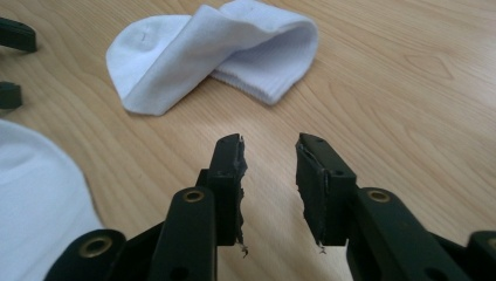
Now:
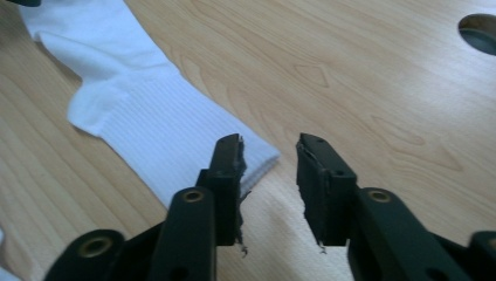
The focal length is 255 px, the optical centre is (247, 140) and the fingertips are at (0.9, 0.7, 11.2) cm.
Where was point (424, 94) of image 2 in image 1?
out of view
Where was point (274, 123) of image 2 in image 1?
[391, 121]
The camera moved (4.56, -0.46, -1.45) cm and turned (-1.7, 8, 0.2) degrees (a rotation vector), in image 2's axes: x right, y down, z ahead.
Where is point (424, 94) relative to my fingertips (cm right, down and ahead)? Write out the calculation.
Same point in image 1: out of view, so can't triangulate
Depth by eye ≈ 18.3 cm
Right of the camera = (x - centre x) * depth / focal length = (424 - 247) * 18.3 / 255 = 12.7 cm
Down from the camera = (y - centre y) * depth / focal length = (94 - 140) * 18.3 / 255 = -3.3 cm
From the fingertips = (right, down, depth) - fingertips = (12.7, -3.3, 18.3) - (0.9, 0.7, 11.2) = (11.8, -4.0, 7.1) cm
Between the fingers? no
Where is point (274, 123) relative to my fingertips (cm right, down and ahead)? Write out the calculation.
Same point in image 1: (391, 121)
Lens distortion: small
Without the rotation = (391, 121) rotated by (1.7, -8, -0.2) degrees = (347, 114)
Parallax in x = 347 - 274 = 73 px
Pixels from centre = 347 - 247 = 100 px
Depth = (focal length * move right - pixels from centre * move ahead) / parallax = (255 * 4.56 - 100 * (-1.45)) / 73 = (1162.8 - (-145)) / 73 = 1307.8 / 73 = 17.9 cm
Right of the camera = (x - centre x) * depth / focal length = (274 - 247) * 17.9 / 255 = 1.9 cm
Down from the camera = (y - centre y) * depth / focal length = (123 - 140) * 17.9 / 255 = -1.2 cm
From the fingertips = (right, down, depth) - fingertips = (1.9, -1.2, 17.9) - (0.9, 0.7, 11.2) = (1.0, -1.9, 6.7) cm
Between the fingers? no
